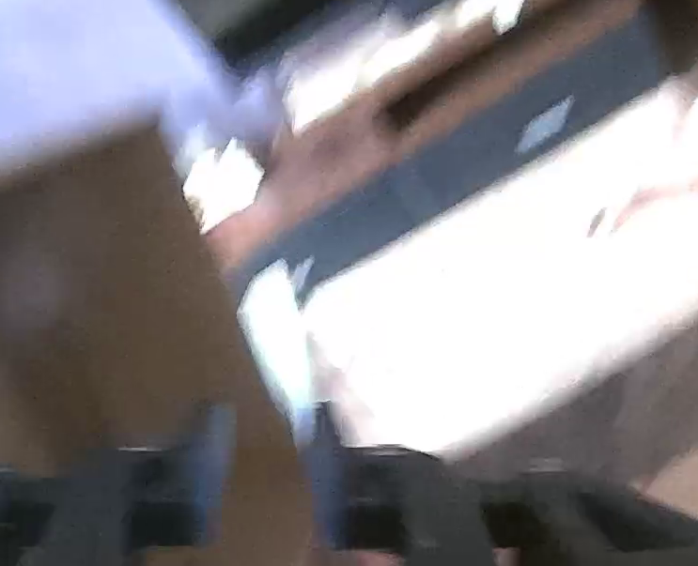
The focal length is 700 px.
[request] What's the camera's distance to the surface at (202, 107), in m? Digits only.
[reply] 1.584
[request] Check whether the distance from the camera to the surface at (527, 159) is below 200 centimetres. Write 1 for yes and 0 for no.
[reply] 1
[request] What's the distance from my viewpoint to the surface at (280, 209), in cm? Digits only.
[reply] 126.8
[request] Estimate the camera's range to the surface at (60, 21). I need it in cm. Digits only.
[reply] 140.3
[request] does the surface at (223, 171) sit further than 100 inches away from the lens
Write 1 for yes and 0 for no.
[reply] 0
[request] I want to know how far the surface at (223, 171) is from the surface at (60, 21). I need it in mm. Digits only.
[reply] 534
